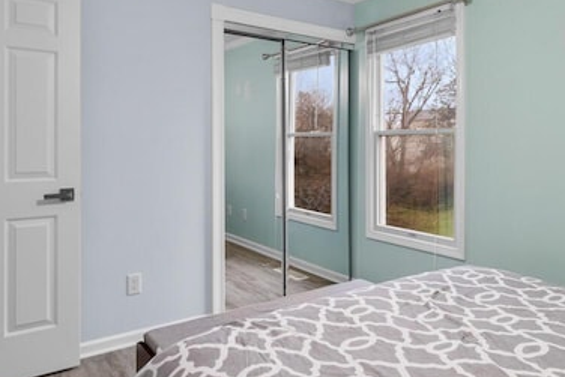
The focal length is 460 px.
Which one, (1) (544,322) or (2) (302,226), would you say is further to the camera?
(2) (302,226)

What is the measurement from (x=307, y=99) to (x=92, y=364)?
2254 millimetres

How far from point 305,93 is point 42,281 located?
215cm

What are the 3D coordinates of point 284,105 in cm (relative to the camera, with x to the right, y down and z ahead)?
(2, -63, 345)

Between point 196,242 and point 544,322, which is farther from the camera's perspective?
point 196,242

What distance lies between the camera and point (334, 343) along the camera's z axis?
138cm

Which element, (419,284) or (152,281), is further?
(152,281)

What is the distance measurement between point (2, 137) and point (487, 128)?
8.77 feet

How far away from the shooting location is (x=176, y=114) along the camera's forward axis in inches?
116

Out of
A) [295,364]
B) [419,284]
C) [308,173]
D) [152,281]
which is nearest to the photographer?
[295,364]

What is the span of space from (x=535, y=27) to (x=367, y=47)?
1.35m

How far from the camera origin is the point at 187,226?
9.95ft

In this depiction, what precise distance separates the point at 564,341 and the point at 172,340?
4.52 feet

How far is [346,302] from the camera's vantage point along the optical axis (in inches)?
66.7

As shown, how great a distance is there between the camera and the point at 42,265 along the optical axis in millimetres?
2440

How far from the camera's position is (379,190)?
3607 millimetres

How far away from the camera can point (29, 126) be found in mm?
2357

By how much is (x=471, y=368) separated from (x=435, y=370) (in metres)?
0.10

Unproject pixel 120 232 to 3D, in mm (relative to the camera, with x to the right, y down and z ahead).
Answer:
(-948, 250, 2799)

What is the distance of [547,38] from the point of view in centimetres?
242

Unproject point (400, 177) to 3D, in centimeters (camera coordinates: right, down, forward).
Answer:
(89, -8, 341)

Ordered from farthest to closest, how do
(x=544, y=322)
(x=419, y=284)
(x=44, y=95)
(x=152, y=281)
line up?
1. (x=152, y=281)
2. (x=44, y=95)
3. (x=419, y=284)
4. (x=544, y=322)

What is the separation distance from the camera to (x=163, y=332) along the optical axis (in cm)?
195
